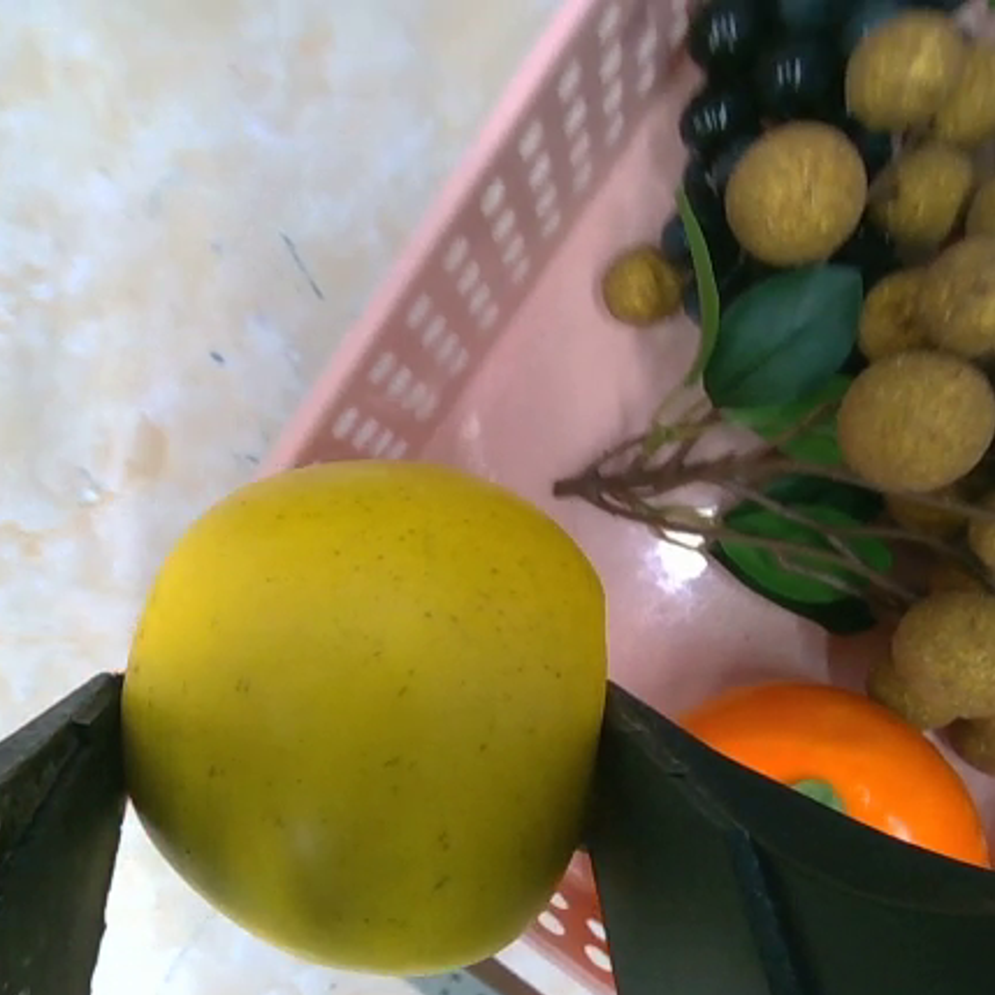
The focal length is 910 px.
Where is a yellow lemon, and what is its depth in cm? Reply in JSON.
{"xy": [369, 706], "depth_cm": 11.0}
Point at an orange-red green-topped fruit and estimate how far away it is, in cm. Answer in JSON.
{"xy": [829, 766], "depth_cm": 20.2}
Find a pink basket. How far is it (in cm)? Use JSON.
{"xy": [446, 360], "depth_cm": 23.9}
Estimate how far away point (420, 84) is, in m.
0.276
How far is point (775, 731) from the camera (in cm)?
21.2
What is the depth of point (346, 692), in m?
0.111
